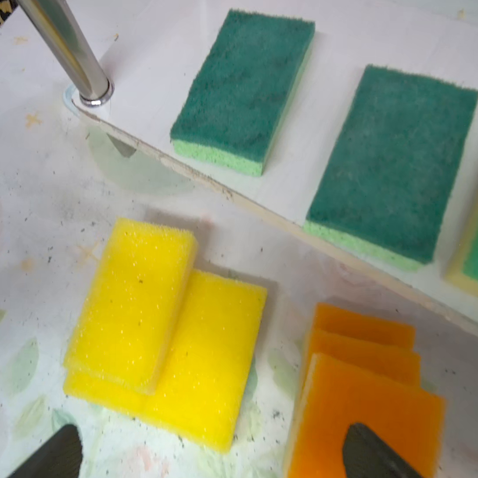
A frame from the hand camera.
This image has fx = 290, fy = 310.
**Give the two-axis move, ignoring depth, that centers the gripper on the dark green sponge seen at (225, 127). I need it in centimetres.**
right by 1.1 centimeters; up by 7.9 centimeters

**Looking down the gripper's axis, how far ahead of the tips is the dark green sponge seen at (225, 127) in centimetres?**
around 15.3 centimeters

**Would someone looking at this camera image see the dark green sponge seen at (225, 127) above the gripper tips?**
yes

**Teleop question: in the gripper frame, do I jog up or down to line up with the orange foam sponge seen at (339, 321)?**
down

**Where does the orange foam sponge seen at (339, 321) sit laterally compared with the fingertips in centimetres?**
right by 9.5 centimeters

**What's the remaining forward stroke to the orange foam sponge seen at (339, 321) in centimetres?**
around 11.4 centimeters

